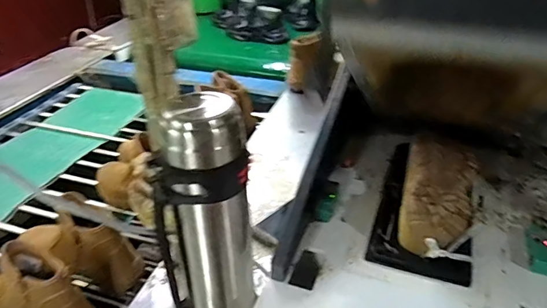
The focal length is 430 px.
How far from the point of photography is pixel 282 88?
5.143 feet

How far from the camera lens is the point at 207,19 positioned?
2.346m

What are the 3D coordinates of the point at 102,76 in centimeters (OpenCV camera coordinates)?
(-73.1, -32.9, 184.8)

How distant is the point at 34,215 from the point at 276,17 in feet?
4.687

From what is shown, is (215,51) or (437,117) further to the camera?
(215,51)

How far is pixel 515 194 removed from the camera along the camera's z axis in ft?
2.608

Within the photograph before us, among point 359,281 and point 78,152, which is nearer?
point 359,281

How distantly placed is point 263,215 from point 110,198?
39.9 centimetres

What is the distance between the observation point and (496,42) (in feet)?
1.408

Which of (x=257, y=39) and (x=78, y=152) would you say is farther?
(x=257, y=39)

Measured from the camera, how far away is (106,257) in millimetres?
797

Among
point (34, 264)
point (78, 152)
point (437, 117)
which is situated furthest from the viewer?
point (78, 152)

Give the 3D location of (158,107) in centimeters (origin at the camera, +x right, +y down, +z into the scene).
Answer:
(-17.4, -7.0, 65.6)

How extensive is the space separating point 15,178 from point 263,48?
1279mm

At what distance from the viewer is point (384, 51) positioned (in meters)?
0.510

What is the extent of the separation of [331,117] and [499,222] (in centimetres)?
33.5

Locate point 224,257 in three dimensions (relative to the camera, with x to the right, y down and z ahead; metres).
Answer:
(-0.072, 0.151, 0.633)

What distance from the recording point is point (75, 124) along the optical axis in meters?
1.563

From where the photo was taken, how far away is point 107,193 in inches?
43.13

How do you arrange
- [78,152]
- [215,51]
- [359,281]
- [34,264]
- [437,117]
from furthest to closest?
[215,51] > [78,152] > [437,117] > [34,264] > [359,281]

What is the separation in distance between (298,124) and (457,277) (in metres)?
0.827

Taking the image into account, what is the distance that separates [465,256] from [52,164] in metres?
1.146

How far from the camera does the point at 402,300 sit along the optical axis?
0.591 meters
